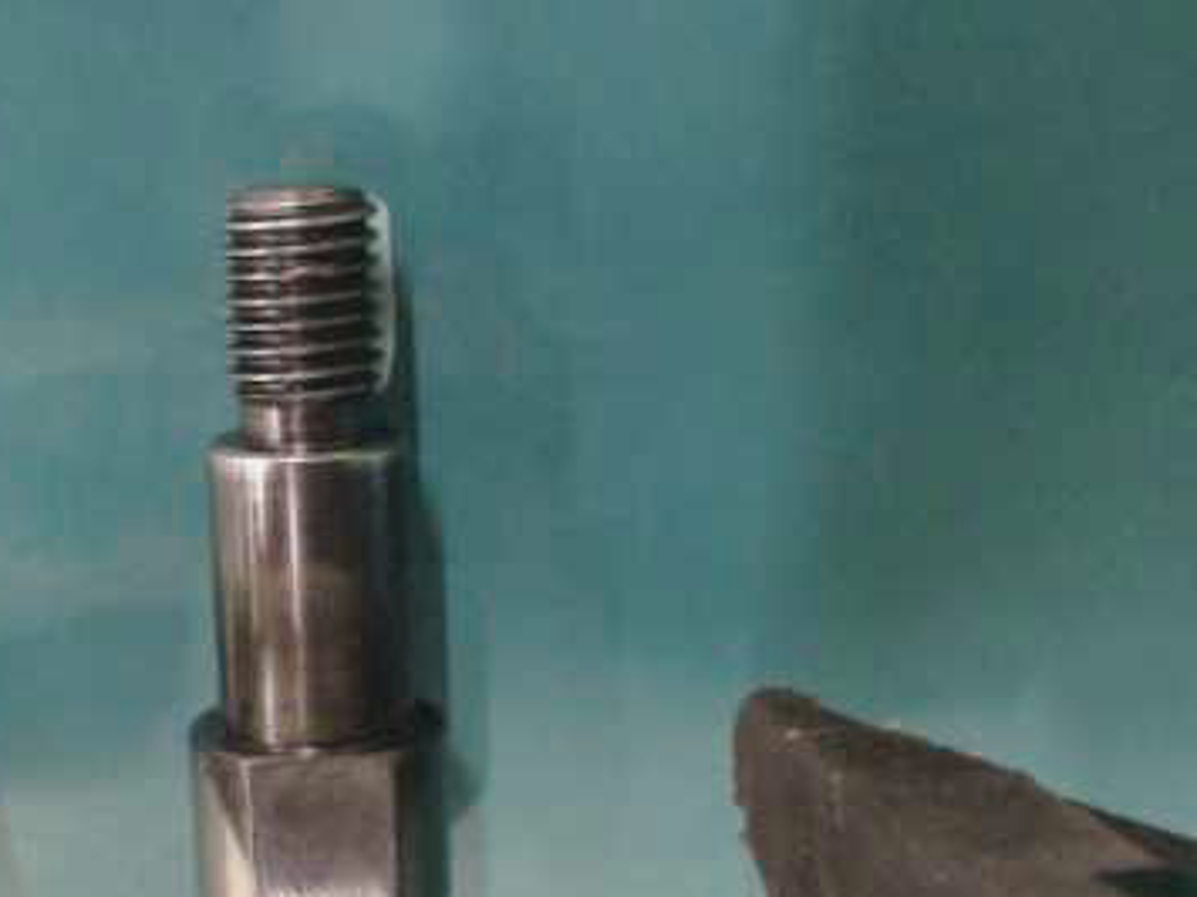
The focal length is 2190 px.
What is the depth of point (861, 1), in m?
0.160
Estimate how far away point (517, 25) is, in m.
0.157
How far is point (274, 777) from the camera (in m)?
0.157
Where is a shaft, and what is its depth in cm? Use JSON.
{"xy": [305, 746], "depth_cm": 15.7}
